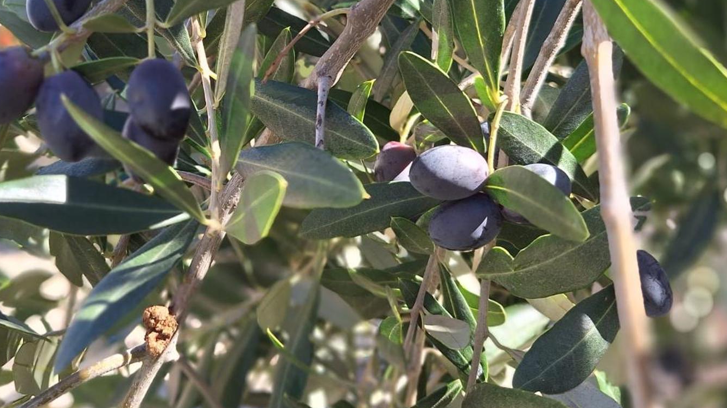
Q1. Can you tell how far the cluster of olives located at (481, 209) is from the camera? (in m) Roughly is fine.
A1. approx. 0.32 metres

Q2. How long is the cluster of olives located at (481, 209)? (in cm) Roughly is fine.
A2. approx. 8 centimetres

